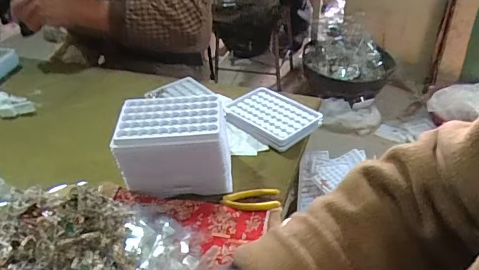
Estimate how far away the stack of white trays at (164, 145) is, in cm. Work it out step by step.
Endpoints: (109, 145), (229, 145)
Real span ≈ 15.1 cm
Span in pixels = 229 − 109 = 120 px
Focal length ≈ 420 px
Depth = focal length × real span ÷ span in pixels = 420 × 15.1 ÷ 120 = 52.9 cm
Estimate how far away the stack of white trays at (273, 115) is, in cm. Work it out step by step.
Endpoints: (233, 100), (307, 135)
Real span ≈ 12.8 cm
Span in pixels = √((307 − 233)² + (135 − 100)²) = 82 px
Depth = focal length × real span ÷ span in pixels = 420 × 12.8 ÷ 82 = 65.6 cm
